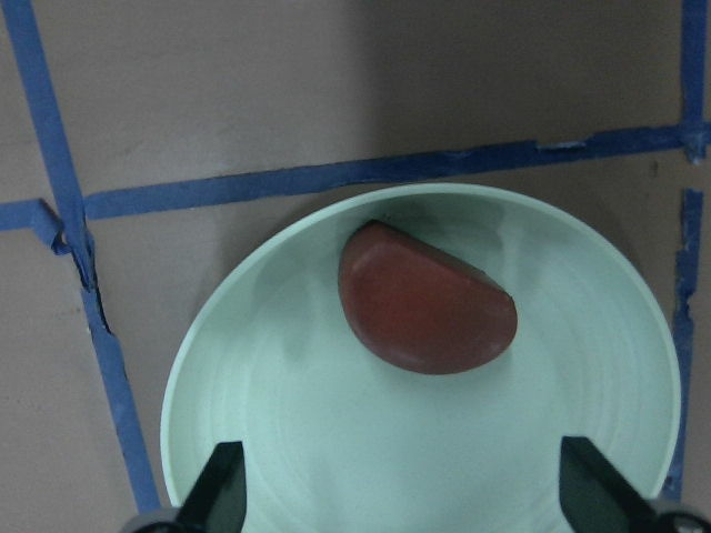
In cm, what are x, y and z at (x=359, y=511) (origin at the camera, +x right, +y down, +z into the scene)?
(0.0, 10.8, 22.9)

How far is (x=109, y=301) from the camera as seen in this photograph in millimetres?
200

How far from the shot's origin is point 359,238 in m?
0.18

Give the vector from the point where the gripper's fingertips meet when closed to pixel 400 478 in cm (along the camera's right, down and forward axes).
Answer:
(0.6, 3.5, 6.7)

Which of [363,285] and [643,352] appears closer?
[363,285]

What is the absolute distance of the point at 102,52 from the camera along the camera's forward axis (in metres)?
0.18

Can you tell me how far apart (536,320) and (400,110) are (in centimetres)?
10.1

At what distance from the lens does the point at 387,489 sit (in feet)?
0.75

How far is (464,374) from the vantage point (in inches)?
8.53

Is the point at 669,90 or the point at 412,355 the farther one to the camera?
the point at 669,90

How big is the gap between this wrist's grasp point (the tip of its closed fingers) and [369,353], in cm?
5.5

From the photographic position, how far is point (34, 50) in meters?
0.17

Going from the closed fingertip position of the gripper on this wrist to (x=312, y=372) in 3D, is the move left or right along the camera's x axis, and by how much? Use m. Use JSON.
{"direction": "left", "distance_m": 0.031}

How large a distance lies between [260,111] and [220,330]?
0.08 m

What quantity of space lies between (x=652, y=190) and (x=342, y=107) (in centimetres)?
12.7

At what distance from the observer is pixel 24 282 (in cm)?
19.5

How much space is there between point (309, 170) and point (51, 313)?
0.376 feet

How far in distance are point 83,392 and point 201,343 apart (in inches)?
2.60

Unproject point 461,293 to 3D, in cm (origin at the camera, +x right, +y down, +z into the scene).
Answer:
(3.3, 0.8, 16.7)

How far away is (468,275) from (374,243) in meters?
0.03

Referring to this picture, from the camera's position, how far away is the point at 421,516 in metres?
0.23

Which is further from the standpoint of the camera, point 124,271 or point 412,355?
point 124,271

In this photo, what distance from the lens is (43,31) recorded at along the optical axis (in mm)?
174

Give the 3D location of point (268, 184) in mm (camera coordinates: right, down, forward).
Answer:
(-34, -31, 192)

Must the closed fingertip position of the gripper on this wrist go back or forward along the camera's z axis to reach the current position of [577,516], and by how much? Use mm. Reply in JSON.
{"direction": "back", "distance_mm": 25}
